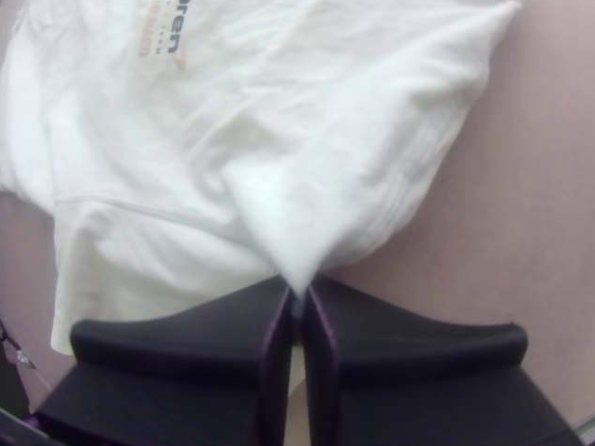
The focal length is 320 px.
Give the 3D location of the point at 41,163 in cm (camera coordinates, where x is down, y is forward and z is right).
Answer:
(-4.1, 18.9, -20.0)

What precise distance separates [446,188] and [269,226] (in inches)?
2.84

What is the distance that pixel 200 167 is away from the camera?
133 millimetres

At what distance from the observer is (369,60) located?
0.108 meters

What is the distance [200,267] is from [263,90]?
7.7 centimetres

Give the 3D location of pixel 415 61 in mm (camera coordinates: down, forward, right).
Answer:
(-56, 97, 42)

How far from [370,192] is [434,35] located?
0.064 meters

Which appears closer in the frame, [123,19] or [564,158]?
[564,158]

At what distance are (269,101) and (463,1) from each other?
0.091 meters

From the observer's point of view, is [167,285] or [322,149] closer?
[322,149]

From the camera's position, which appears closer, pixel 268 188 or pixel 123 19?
pixel 268 188

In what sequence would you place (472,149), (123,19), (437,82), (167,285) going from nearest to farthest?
(437,82)
(472,149)
(167,285)
(123,19)

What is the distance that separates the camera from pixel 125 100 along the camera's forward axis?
15.2 cm

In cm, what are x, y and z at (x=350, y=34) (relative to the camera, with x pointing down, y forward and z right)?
(-7.5, 11.0, 2.1)

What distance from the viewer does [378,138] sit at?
98 mm

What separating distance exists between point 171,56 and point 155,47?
0.016 metres

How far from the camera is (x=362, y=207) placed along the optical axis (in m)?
0.100

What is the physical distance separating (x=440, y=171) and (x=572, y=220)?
0.218 feet

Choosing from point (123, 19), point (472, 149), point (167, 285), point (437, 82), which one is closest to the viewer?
point (437, 82)

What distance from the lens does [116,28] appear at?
165 mm

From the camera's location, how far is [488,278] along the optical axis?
0.384 feet

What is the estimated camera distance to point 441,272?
124 millimetres

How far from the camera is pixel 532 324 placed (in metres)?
0.110
